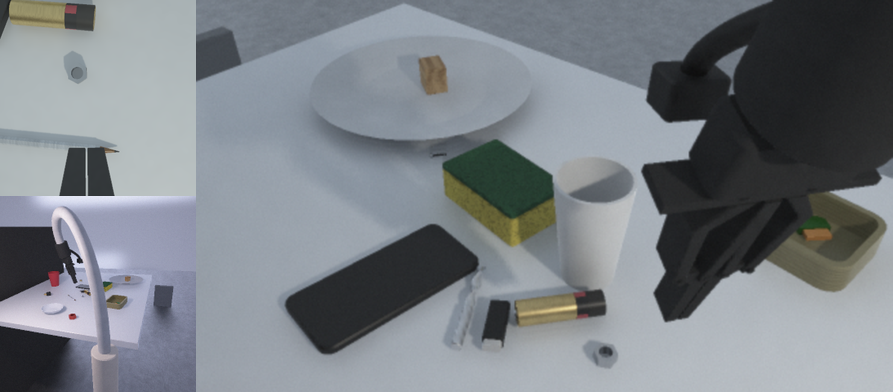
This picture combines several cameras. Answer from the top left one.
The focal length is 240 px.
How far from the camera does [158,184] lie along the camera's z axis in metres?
0.217

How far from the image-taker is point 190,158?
0.216 meters

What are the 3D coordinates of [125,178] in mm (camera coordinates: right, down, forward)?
(24, 72, 217)

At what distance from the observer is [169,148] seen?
8.49 inches

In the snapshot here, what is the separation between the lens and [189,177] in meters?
0.216

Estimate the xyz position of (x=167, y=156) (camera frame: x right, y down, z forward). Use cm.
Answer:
(6.0, 5.1, 21.6)

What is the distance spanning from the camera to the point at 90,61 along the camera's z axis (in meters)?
0.214

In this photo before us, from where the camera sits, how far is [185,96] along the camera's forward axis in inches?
8.43

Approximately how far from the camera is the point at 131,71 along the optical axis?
21.4cm

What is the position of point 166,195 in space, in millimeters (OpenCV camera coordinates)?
(60, 86, 217)

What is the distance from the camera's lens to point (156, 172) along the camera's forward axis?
0.217 meters

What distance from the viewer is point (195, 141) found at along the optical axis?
21.5 centimetres
